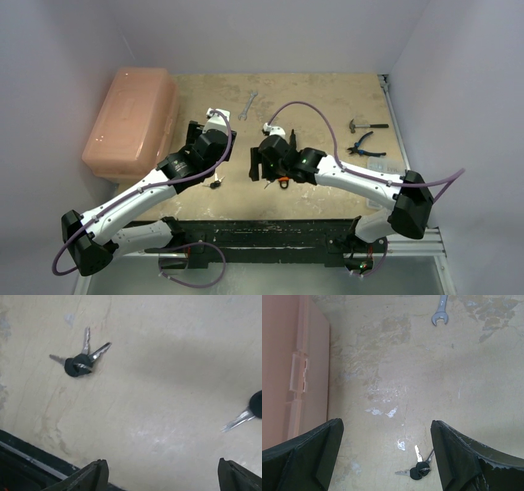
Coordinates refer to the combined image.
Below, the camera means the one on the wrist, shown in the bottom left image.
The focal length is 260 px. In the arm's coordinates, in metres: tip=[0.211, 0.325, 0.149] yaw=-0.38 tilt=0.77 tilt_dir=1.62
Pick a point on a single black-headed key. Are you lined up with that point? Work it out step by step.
Single black-headed key: pixel (261, 404)
Where the gripper would land if lowered straight down: (212, 427)
Error right in the picture ~ 0.047 m
Error up in the picture ~ 0.025 m
Picture right, in the arm's axes = (cos(yaw), sin(yaw)) = (cos(-0.38), sin(-0.38)) = (0.929, -0.371)
Picture up, in the arm's axes = (-sin(yaw), cos(yaw)) = (0.371, 0.929)
Move = error right * picture right + error up * picture up = 0.047 * (0.929, -0.371) + 0.025 * (0.371, 0.929) = (0.053, 0.006) m
New position = tip + move = (0.211, 0.325) + (0.053, 0.006) = (0.264, 0.331) m
Length of the move = sqrt(0.053**2 + 0.006**2) = 0.053 m
Lined up (within 0.02 m)? 0.053 >= 0.02, so no
